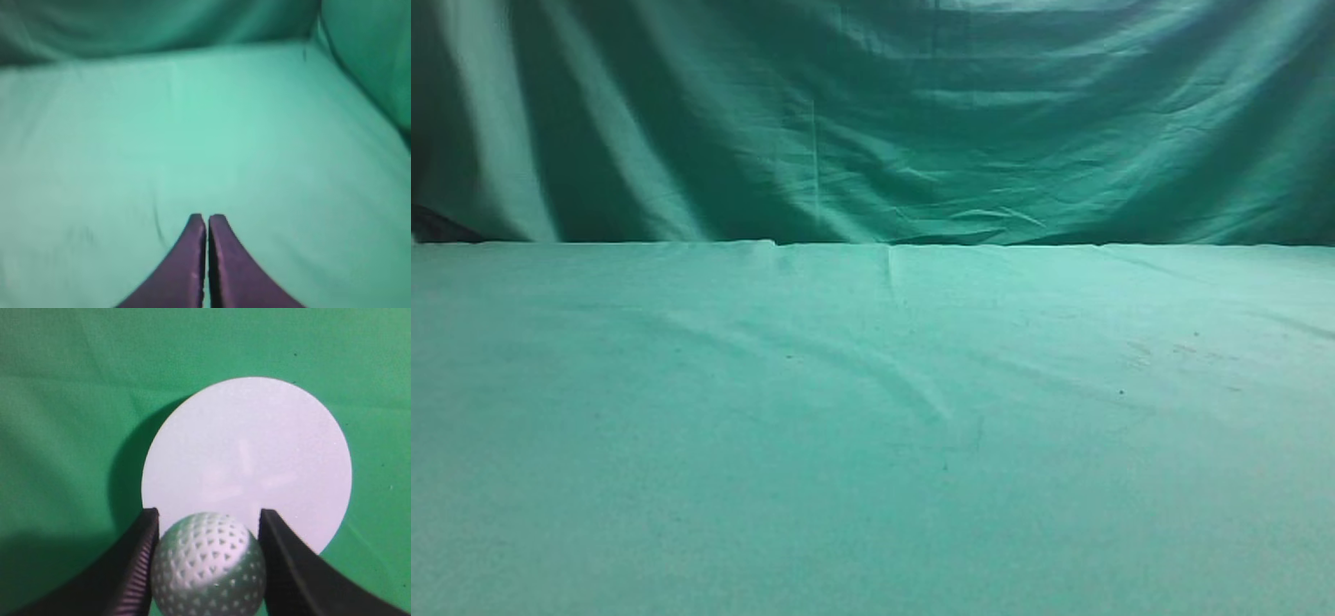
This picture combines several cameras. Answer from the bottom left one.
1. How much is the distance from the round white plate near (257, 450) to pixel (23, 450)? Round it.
About 5 inches.
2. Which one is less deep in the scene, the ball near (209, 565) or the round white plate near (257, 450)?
The ball.
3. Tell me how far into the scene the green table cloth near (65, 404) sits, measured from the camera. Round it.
About 7 inches.
